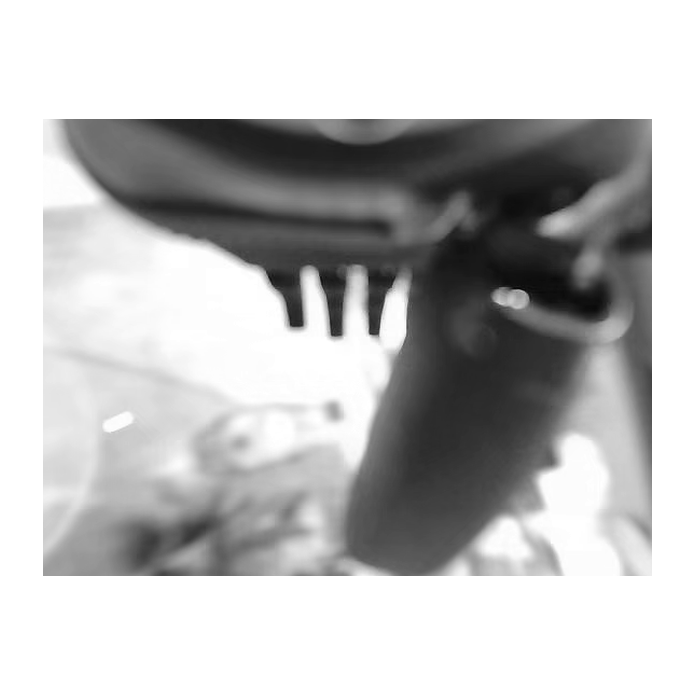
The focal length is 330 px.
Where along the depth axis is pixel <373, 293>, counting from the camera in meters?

The camera is 0.116 m from pixel <373, 293>.

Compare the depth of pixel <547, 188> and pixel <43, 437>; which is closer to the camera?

Pixel <547, 188> is in front.

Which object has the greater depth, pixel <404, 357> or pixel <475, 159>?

I'd go with pixel <404, 357>.

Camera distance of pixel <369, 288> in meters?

I'd estimate 0.116 m.

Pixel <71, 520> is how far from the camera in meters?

It's 0.210 m away.

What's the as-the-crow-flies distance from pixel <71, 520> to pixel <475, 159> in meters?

I'd say 0.292 m.

